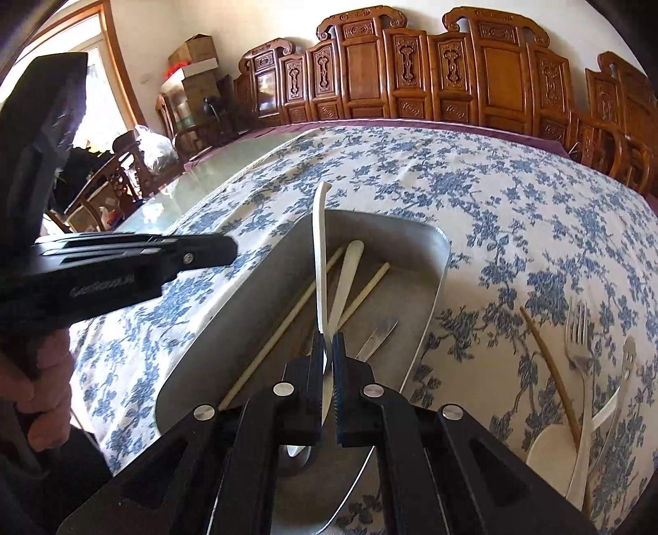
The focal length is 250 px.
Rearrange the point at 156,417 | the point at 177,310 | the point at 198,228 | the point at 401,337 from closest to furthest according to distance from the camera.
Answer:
the point at 156,417 → the point at 401,337 → the point at 177,310 → the point at 198,228

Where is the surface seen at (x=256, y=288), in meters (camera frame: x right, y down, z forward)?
(-0.052, 0.008, 0.180)

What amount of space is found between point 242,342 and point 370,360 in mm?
94

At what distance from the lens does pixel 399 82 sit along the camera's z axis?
93.3cm

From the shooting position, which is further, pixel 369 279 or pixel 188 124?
pixel 188 124

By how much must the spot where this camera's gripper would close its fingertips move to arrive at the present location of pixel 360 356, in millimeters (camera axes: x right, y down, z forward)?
(22, 19, 43)

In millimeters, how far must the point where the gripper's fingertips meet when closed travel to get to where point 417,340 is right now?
75

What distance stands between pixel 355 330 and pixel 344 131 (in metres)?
0.582

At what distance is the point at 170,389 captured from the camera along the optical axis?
0.125m

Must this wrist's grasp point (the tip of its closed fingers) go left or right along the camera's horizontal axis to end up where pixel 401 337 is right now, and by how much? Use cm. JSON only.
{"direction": "right", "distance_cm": 5.2}

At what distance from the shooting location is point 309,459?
0.129 m

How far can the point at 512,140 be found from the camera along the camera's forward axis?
68.4 cm

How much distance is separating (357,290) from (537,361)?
160mm

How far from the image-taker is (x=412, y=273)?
0.207 metres

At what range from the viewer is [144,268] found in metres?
0.074

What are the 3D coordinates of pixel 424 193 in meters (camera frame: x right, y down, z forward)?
(0.124, -0.108, 0.295)

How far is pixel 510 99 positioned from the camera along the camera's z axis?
2.233ft

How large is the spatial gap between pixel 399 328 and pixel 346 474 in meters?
0.110

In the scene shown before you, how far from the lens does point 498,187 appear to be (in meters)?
0.285

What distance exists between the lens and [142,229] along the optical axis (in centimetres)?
47.0

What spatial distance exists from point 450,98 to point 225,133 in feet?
4.827

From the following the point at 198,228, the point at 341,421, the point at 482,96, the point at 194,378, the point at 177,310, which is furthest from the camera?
the point at 482,96

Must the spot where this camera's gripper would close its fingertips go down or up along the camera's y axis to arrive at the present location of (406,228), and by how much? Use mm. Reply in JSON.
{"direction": "up", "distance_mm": 74}

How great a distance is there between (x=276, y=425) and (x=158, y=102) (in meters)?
2.271

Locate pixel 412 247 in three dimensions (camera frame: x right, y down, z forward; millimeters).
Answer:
(67, -24, 191)

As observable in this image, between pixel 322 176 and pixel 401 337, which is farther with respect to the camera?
pixel 322 176

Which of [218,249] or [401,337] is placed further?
[401,337]
